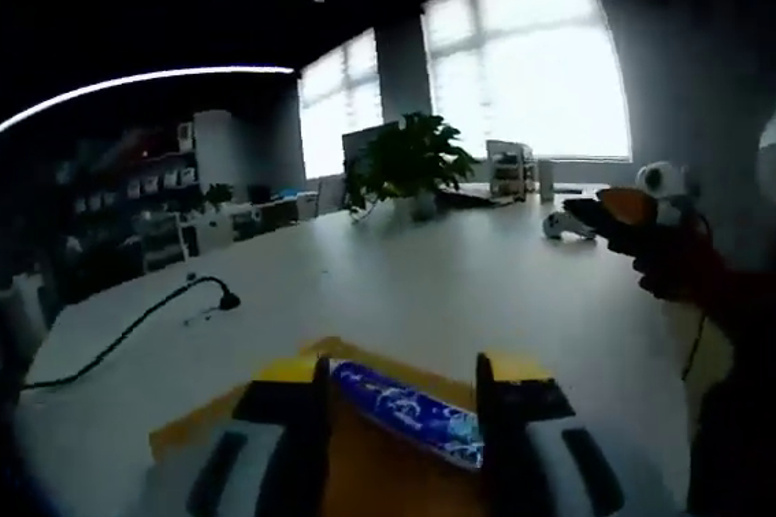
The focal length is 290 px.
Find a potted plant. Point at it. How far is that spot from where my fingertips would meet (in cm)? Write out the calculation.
Where the fingertips would meet: pixel (385, 346), depth ≈ 12.4 cm
Potted plant: pixel (412, 159), depth ≈ 94.8 cm
Forward = object depth - fingertip depth = 94.8 - 12.4 = 82.4 cm
Right of the fingertips ≈ 7.6 cm
Down from the fingertips ≈ -30.8 cm
Total distance = √(forward² + right² + down²) = √(82.4² + 7.6² + (-30.8)²) = 88.3 cm
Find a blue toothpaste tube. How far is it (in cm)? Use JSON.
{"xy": [442, 428], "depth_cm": 14.1}
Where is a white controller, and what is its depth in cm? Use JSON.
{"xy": [559, 220], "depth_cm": 55.9}
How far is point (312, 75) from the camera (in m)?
3.810
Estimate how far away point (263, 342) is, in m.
0.317
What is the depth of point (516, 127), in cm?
220.8
